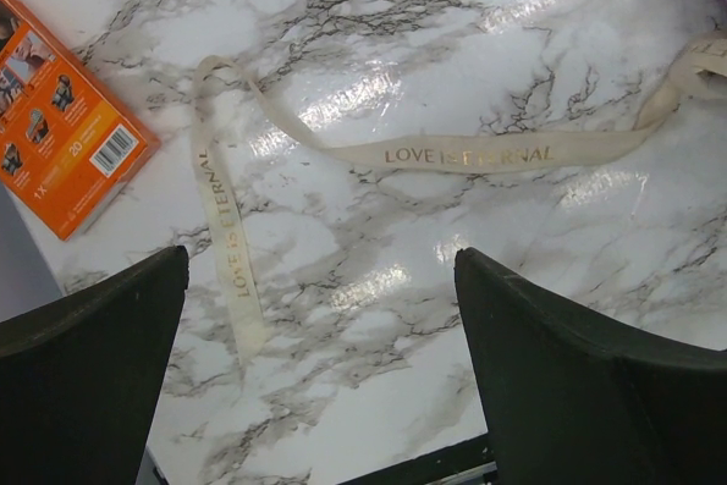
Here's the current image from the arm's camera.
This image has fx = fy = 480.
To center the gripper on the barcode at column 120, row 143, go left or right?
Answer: Easy: left.
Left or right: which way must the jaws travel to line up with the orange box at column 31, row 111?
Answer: Easy: left.
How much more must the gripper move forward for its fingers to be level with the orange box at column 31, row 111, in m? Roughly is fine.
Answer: Around 0.17 m forward.
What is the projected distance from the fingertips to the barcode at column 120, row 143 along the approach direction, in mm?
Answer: Around 154 mm forward.
